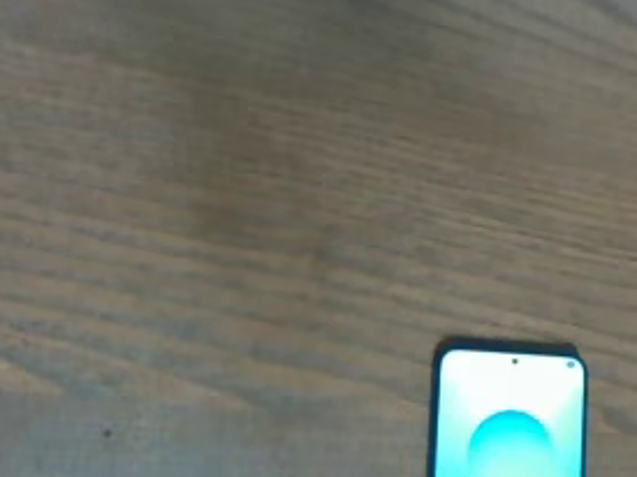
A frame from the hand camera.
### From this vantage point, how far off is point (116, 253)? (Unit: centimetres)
approximately 33.4cm

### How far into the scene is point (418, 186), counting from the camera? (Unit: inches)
approximately 14.0in

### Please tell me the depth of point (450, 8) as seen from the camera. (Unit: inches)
approximately 14.8in

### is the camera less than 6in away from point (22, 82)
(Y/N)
N

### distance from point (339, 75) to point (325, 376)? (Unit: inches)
approximately 5.5in

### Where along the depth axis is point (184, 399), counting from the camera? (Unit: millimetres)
approximately 325mm

